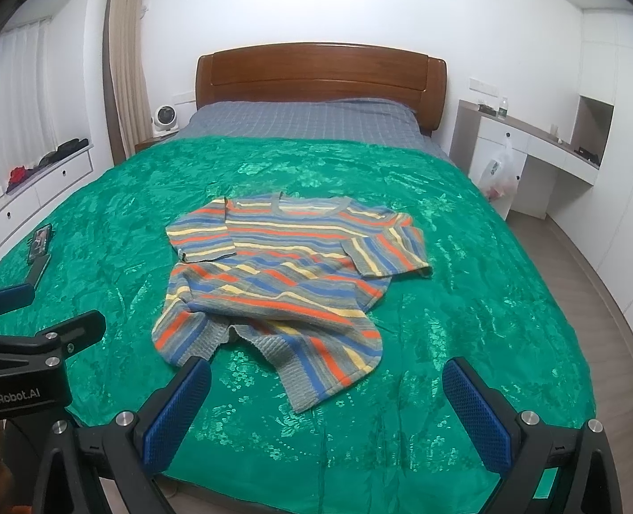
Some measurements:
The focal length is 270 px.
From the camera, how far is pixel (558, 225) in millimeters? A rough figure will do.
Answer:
1646 millimeters
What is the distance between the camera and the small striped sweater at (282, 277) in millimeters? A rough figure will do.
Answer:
348 millimeters
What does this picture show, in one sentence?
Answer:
It shows a striped short-sleeved knitted top spread out on a bed, with robotic grippers in the foreground.
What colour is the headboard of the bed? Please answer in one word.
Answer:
Brown
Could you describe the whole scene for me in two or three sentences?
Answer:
A bed with a curved wooden headboard stands in a white-walled bedroom, and a striped knitted top lies on its shiny bedspread. There is a low white cabinet on the left and a white desk with a plastic bag hanging from it on the right. Black gripper arms with blue pads reach in from the bottom of the view.
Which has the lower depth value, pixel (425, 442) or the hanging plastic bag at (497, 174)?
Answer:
pixel (425, 442)
